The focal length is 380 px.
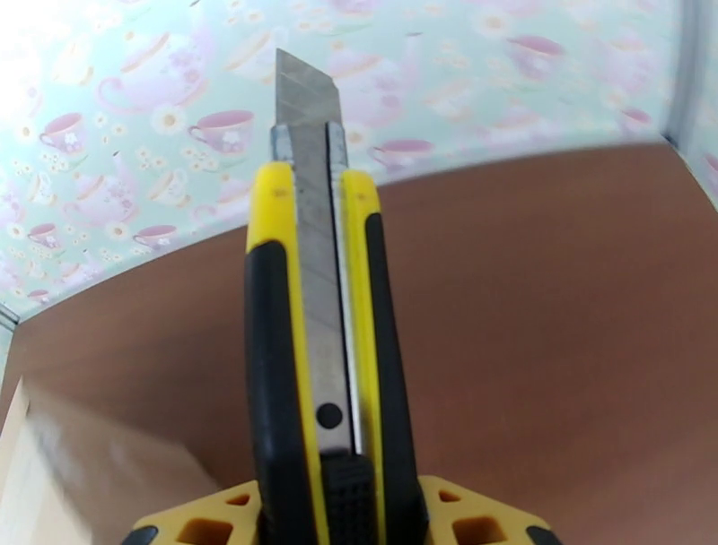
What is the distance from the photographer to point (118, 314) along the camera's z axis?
393 mm

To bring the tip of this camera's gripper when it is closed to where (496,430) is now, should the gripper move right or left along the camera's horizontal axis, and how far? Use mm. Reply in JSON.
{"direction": "right", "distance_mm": 98}

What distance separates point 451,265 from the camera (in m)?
0.297

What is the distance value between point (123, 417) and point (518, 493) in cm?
35.7

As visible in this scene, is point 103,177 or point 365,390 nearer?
point 365,390

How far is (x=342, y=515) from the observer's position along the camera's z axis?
6.4 centimetres

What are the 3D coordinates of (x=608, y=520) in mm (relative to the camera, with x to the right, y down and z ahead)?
(175, 147, 166)

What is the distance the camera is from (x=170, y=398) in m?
0.312

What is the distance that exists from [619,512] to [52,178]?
2.080 feet

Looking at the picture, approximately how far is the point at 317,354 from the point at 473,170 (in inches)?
12.93

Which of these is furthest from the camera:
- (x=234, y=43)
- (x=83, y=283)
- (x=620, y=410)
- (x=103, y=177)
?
(x=83, y=283)

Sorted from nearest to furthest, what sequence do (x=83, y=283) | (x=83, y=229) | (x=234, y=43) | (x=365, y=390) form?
(x=365, y=390), (x=234, y=43), (x=83, y=229), (x=83, y=283)

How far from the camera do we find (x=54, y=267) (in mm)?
457

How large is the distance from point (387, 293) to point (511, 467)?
199 millimetres

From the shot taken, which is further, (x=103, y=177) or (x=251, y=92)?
(x=103, y=177)

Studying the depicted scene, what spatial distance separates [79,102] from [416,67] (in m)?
0.336

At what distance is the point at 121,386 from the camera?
337 millimetres

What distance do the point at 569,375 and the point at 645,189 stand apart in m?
0.227

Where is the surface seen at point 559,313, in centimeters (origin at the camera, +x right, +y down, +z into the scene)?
(16.1, 1.1, 25.0)

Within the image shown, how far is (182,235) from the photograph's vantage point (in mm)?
447

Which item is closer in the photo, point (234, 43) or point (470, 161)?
point (234, 43)

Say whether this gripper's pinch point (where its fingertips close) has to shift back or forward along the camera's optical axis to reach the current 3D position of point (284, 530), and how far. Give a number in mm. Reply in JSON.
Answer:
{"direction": "back", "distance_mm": 31}

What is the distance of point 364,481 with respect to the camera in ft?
0.215

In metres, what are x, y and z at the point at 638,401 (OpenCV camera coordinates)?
(0.210, 0.073, 0.197)

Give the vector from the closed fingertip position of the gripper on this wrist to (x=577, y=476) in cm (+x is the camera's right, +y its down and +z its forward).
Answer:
(15.1, 6.8, 10.1)

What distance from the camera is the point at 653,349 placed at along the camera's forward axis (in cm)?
20.9

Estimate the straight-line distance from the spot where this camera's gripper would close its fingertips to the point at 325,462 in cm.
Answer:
3.0
